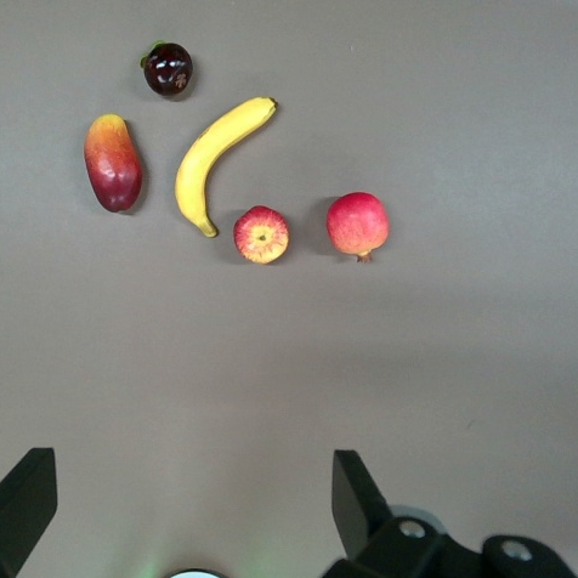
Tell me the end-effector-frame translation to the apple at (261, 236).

5.6 centimeters right, 10.0 centimeters up and 42.6 centimeters forward

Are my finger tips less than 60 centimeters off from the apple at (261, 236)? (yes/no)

yes

